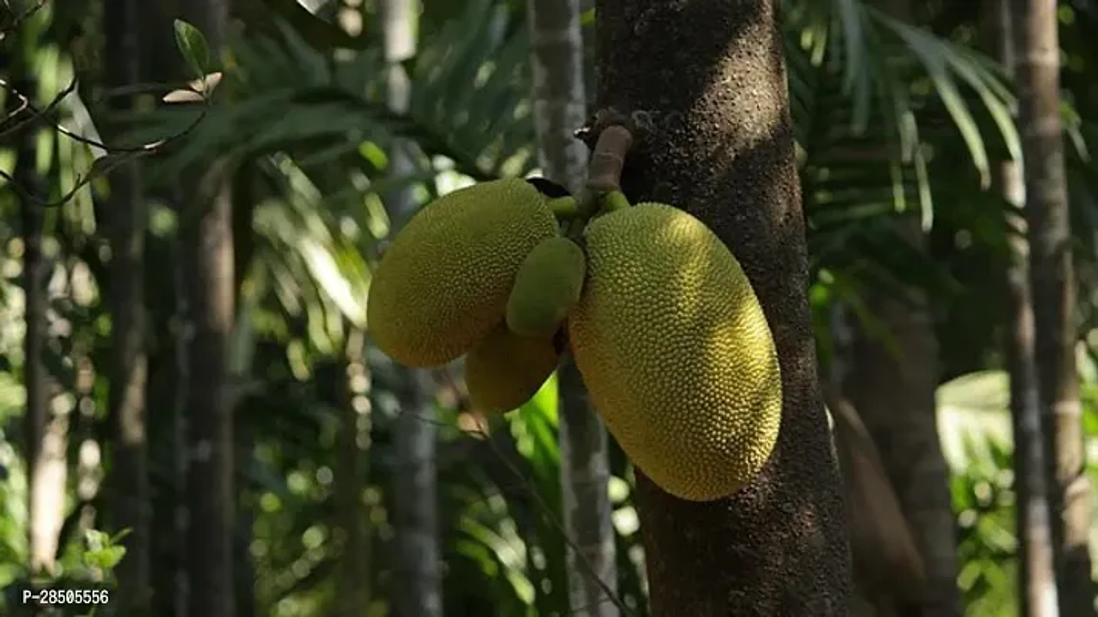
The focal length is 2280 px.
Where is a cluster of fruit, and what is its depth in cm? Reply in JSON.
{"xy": [592, 309], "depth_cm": 271.1}
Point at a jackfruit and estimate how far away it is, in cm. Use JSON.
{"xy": [676, 352], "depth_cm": 263.4}
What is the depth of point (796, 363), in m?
2.752
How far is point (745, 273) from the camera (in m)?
2.730
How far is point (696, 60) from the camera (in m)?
2.737
